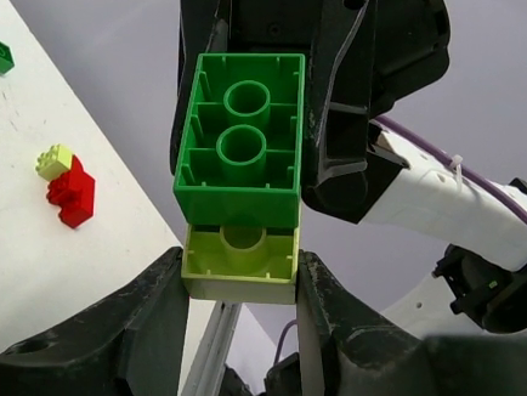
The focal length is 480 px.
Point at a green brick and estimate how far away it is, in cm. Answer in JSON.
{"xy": [237, 177], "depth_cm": 12.5}
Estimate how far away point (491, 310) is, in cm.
43.9
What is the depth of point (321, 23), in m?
0.169
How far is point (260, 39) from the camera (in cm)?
20.4
